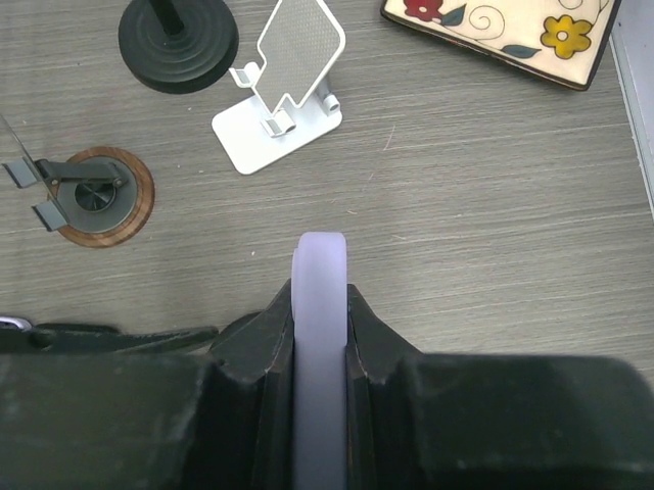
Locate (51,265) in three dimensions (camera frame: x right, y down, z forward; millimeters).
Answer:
(-242, 19, 346)

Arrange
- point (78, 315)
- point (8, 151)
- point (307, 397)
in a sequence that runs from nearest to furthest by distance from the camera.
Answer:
point (307, 397)
point (78, 315)
point (8, 151)

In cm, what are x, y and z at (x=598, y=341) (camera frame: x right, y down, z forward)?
(23.6, 8.5, 34.6)

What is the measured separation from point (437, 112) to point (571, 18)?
162mm

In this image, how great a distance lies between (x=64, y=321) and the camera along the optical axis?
33.9 cm

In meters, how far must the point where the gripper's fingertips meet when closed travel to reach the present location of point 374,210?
0.222

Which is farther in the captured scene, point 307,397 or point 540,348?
point 540,348

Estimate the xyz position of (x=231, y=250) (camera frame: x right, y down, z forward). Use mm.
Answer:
(-85, 5, 352)

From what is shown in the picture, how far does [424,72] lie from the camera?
38.5 centimetres

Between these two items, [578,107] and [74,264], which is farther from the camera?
[578,107]

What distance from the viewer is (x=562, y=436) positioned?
3.0 centimetres

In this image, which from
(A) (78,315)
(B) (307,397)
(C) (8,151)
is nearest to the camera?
(B) (307,397)

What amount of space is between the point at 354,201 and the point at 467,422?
1.104 feet

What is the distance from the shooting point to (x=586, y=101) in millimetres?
385

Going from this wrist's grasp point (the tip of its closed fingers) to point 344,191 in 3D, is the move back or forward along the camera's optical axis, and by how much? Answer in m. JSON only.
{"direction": "forward", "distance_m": 0.214}

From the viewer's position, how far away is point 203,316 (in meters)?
0.342

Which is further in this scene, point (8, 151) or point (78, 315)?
point (8, 151)

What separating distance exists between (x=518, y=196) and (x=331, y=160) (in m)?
0.175

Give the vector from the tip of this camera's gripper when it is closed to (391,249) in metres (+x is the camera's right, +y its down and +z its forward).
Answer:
(0.059, -0.013, 0.207)

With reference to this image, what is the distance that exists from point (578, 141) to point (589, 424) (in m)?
0.426

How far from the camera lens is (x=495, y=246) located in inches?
14.12

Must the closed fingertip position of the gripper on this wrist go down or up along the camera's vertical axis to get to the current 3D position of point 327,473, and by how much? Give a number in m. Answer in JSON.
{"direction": "down", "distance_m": 0.032}

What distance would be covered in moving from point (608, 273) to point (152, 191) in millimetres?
416

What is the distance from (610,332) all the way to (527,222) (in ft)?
0.391

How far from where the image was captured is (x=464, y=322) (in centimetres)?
34.7

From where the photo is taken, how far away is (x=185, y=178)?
36.3 cm

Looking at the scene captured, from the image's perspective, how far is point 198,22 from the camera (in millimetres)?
369
